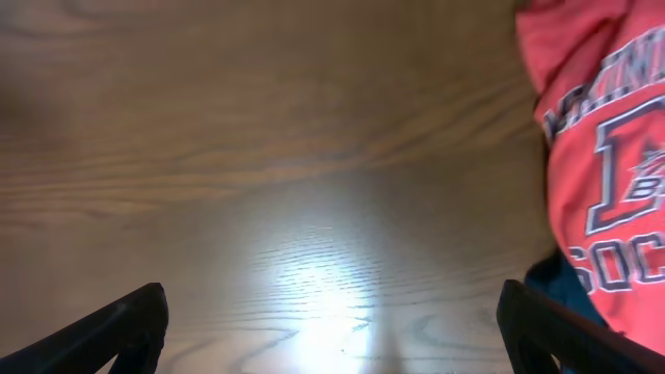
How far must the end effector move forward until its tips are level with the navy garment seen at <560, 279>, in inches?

about 7.7 inches

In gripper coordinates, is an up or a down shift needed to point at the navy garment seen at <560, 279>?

down

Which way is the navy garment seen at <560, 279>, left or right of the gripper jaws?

right

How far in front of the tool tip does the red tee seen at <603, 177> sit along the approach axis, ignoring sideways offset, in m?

about 0.210 metres

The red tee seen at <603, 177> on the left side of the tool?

no

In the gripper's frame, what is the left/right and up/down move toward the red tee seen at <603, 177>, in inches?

9.8 inches right and 1.9 inches down

